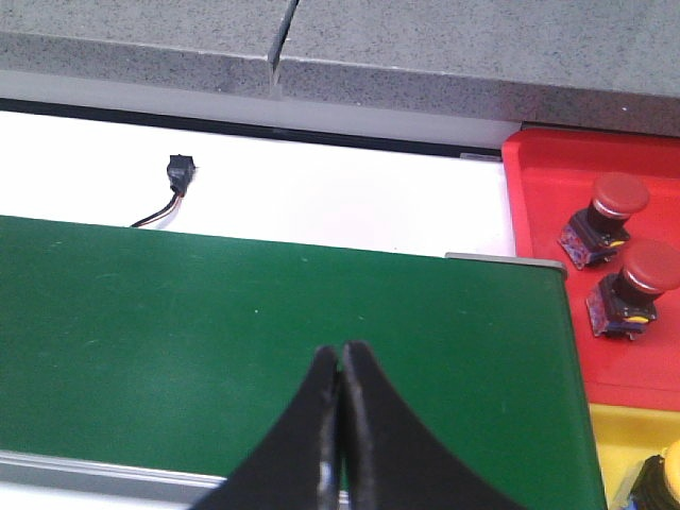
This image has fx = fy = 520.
Find which of the yellow plastic tray @ (x=631, y=435) and the red plastic tray @ (x=554, y=167) is closer to the robot's fingertips.
Answer:
the yellow plastic tray
Tell me whether the red button @ (x=650, y=260) is left or right of the end effector.
Answer:
right
How much approach distance remains between the fingertips and the red button @ (x=650, y=260)?
Answer:
211mm
